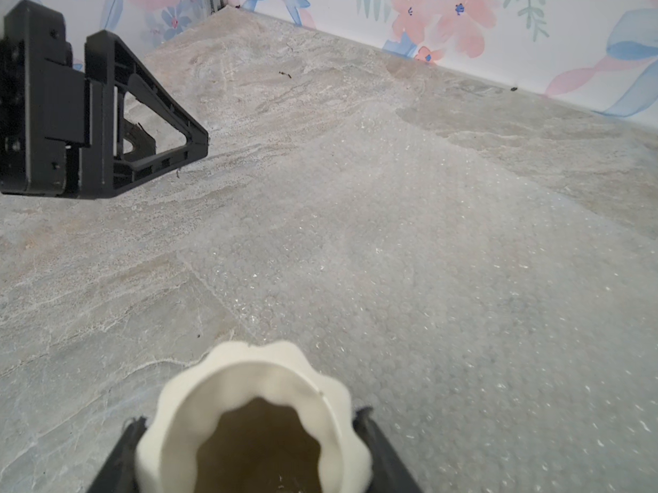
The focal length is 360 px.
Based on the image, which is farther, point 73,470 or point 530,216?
point 530,216

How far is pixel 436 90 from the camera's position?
0.512m

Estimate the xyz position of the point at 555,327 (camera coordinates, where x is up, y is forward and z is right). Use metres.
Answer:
(-0.060, 0.316, 0.176)

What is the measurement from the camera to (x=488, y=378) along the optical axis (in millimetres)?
286

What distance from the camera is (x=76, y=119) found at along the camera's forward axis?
0.129m

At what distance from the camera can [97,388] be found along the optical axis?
25.2cm

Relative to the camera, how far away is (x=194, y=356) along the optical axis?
0.895 feet

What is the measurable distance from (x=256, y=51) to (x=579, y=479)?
0.589 metres

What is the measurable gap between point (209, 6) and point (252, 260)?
60.7 cm

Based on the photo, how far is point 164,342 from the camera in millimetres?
277

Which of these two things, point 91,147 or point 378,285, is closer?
point 91,147

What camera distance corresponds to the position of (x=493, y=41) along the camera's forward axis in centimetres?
51.5

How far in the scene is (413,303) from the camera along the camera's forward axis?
31.9 centimetres

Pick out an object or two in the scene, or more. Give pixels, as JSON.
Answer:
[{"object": "vase", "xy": [253, 464]}]

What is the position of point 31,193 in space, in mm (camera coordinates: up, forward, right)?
(20, 128, -120)

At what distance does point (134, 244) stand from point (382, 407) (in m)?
0.259

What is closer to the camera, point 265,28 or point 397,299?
point 397,299

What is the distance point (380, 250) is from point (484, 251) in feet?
0.313
